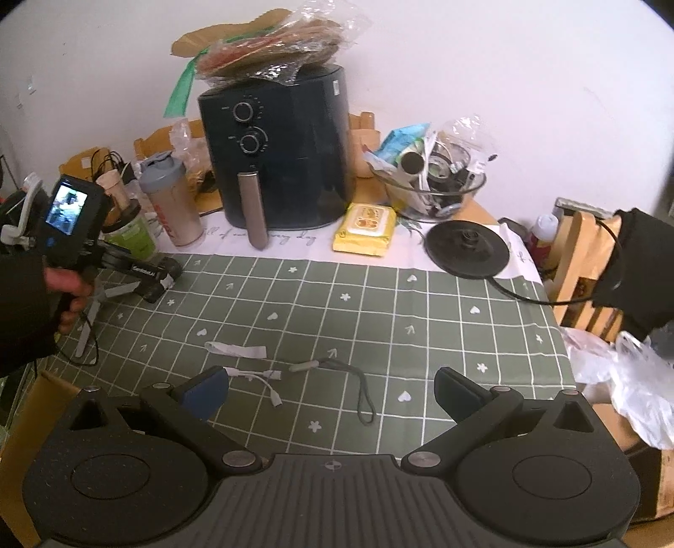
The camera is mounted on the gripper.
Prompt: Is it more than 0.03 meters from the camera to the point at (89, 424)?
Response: yes

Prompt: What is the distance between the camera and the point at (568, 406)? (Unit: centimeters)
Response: 7.2 centimeters, roughly.

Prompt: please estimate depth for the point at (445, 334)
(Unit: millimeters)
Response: Its depth is about 404 millimeters.

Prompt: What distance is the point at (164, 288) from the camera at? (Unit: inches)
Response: 19.6 inches from the camera.

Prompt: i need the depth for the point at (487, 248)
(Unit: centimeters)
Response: 48.9 centimeters from the camera.

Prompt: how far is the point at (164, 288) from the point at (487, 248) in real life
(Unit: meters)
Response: Roughly 0.560 meters in a straight line.

